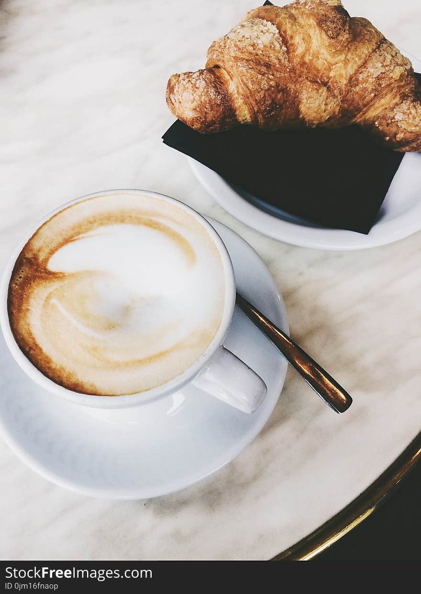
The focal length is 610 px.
<question>Between the metal spoon and the cup handle at pixel column 231, row 381, which is at greater depth? Tell me briefly.</question>
<answer>That's the metal spoon.</answer>
<question>Between the spot at column 147, row 120 and the spot at column 44, row 272, which is at greater depth? Tell me briefly.</question>
<answer>That's the spot at column 147, row 120.</answer>
<question>What's the z-distance of the spot at column 181, row 313 from the camera? Tell me briefly.</question>
<answer>Approximately 25.2cm.</answer>
<question>Distance from the metal spoon at pixel column 300, row 359 to the cup handle at pixel column 231, row 381? Tell me briefly.</question>
<answer>About 4.9cm apart.</answer>
<question>Compute the depth of the spot at column 86, row 344 in camera coordinates. Tell me briefly.</question>
<answer>Its depth is about 24.6cm.</answer>
